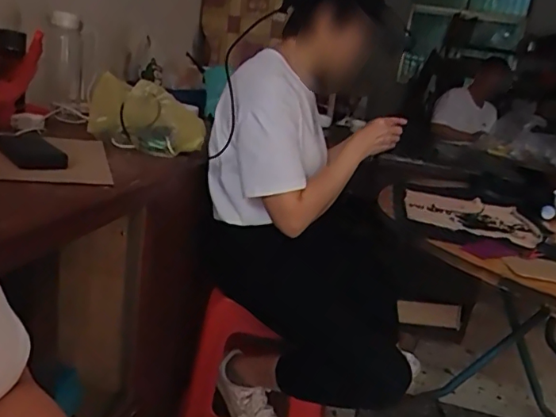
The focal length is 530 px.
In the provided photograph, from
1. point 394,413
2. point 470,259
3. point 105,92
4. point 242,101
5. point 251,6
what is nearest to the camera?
point 470,259

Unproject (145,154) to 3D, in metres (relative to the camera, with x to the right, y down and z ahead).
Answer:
(-0.263, -0.106, 1.052)

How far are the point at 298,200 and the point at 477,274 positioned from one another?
0.36 metres

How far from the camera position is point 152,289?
1.32 metres

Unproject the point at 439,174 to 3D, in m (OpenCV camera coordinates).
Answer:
(0.552, -0.118, 1.816)

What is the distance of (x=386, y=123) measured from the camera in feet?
3.89

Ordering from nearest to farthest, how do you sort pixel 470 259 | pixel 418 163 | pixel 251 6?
pixel 470 259 < pixel 418 163 < pixel 251 6

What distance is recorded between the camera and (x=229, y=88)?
1.01 m

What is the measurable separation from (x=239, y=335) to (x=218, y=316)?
71 mm

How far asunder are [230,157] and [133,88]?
0.24m

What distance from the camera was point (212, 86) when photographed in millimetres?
2263

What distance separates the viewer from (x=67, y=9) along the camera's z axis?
127.1 centimetres

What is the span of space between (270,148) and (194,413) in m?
0.70

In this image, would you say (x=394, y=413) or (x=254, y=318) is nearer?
(x=254, y=318)

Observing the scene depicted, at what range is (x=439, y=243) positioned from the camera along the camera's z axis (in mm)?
969

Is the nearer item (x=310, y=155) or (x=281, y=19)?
(x=310, y=155)

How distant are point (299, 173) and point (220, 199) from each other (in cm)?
20.9

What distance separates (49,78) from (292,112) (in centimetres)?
64.3

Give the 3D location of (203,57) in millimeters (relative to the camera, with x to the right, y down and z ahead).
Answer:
(-318, -644, 2276)

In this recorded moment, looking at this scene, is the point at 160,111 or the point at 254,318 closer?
the point at 160,111

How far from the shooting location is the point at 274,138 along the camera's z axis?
1.03 m

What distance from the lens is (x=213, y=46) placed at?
2243 millimetres

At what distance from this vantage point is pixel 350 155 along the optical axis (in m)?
1.13
